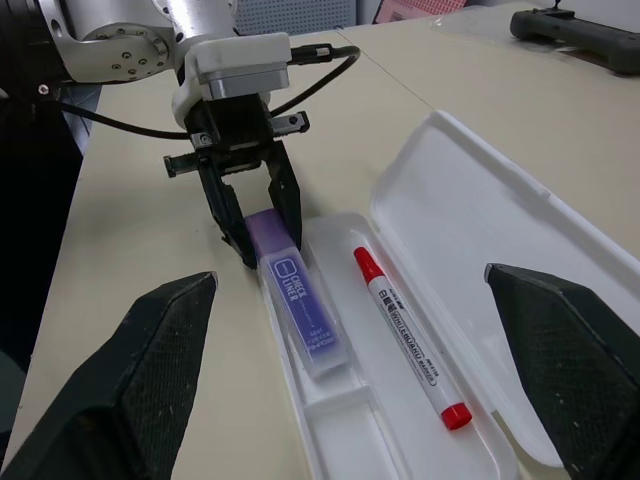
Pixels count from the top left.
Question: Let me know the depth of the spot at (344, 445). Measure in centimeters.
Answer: about 19.4 cm

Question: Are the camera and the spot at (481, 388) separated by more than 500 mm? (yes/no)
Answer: no

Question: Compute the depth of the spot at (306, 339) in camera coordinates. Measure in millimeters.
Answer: about 218 mm

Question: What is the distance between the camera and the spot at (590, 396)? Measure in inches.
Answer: about 2.5 in

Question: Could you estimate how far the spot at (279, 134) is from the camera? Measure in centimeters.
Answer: about 27.3 cm

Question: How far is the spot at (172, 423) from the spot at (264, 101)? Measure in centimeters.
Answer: about 22.2 cm

